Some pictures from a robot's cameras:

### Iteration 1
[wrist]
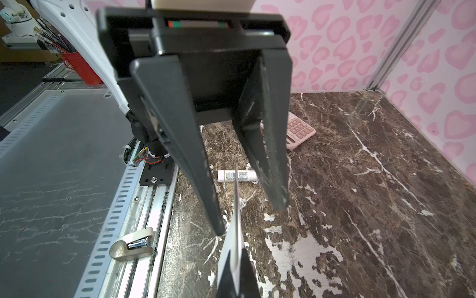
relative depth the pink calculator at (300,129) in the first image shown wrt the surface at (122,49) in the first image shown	40 cm.
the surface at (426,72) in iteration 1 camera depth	51 cm.

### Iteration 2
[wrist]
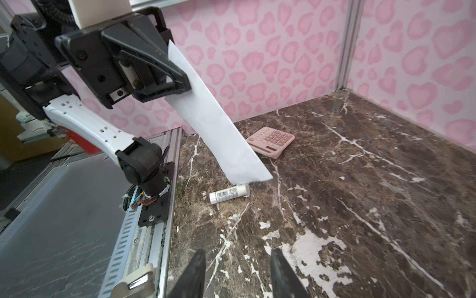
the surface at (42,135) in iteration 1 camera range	48 cm.
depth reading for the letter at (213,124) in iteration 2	15 cm.
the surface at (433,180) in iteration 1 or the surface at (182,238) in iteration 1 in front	The surface at (182,238) in iteration 1.
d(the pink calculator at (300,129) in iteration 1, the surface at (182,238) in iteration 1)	39 cm.
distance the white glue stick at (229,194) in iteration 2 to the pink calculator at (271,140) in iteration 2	20 cm.
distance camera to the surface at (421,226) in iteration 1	34 cm.
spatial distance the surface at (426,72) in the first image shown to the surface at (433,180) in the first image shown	33 cm.
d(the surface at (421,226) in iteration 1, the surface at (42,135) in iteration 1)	96 cm.
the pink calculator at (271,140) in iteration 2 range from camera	50 cm.
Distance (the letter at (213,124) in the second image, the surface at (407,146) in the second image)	53 cm.
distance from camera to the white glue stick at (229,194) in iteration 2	40 cm.
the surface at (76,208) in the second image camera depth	49 cm.
